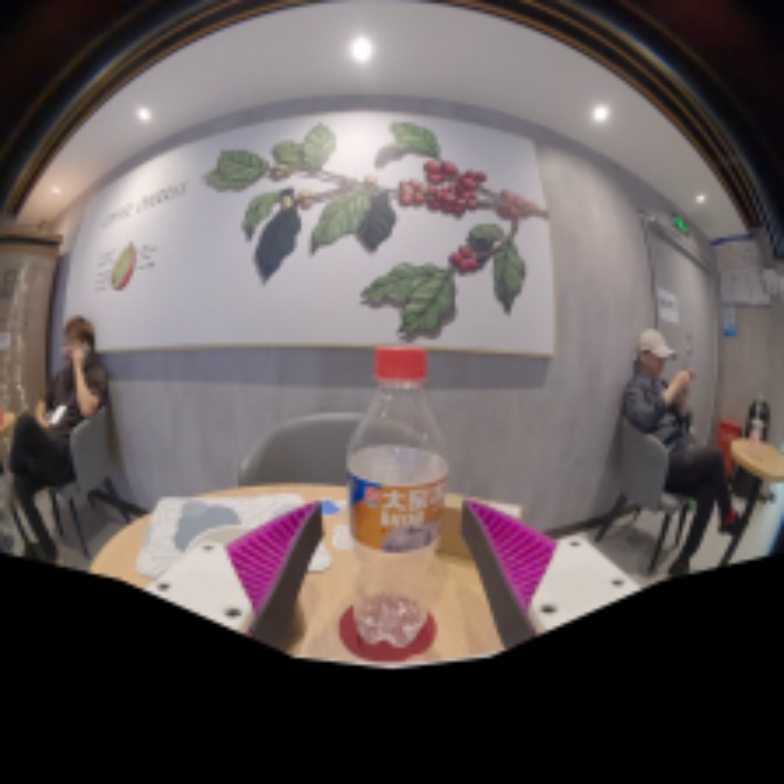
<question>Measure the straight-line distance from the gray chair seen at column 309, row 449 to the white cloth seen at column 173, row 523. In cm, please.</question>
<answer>75.2 centimeters</answer>
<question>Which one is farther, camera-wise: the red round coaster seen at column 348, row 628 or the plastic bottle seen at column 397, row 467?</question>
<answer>The red round coaster</answer>
